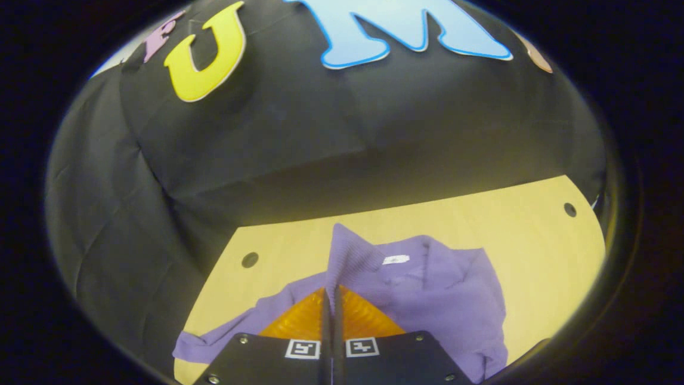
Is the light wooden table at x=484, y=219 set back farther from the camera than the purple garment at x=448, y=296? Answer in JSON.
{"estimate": true}

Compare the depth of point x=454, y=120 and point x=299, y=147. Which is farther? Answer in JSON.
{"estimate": "point x=299, y=147"}

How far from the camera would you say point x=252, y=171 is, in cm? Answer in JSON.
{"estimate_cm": 46.2}

